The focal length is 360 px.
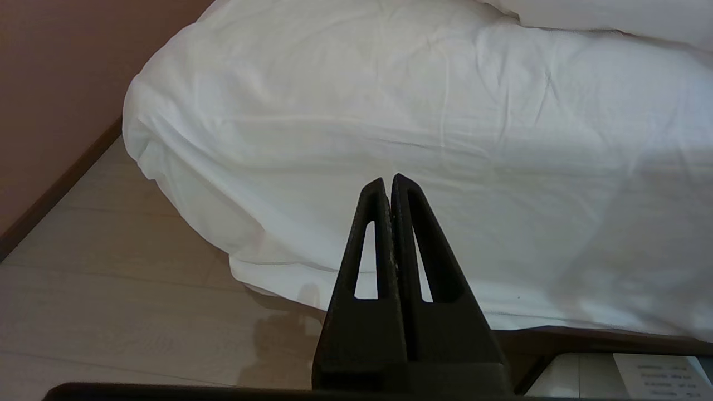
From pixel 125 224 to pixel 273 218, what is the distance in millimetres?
807

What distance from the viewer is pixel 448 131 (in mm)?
323

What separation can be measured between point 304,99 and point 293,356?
57.2cm

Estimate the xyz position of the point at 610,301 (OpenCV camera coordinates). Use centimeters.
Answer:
(29.3, 11.0, 41.8)

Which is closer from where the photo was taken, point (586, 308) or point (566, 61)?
point (566, 61)

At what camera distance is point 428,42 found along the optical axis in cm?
36.9

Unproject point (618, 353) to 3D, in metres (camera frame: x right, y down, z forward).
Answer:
(0.328, 0.184, 0.452)

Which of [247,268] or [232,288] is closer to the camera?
[247,268]

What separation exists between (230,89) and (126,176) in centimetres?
95.5

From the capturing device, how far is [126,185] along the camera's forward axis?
1105 mm

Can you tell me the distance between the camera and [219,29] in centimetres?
42.7

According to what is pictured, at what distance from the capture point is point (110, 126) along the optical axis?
1.247 m

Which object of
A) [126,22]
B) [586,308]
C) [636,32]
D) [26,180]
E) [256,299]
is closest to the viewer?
[636,32]

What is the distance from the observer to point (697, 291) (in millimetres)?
378

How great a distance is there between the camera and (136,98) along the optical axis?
1.266ft

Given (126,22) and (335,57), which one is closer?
(335,57)

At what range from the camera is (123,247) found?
959 millimetres

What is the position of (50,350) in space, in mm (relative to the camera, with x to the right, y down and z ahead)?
(-671, 316, 797)

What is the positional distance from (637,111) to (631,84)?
0.026 m

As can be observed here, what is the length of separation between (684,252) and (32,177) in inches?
55.06

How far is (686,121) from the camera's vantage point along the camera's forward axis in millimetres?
294

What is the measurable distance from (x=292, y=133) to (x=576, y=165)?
0.259 m

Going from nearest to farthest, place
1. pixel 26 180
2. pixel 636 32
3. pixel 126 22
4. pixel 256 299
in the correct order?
pixel 636 32
pixel 256 299
pixel 26 180
pixel 126 22
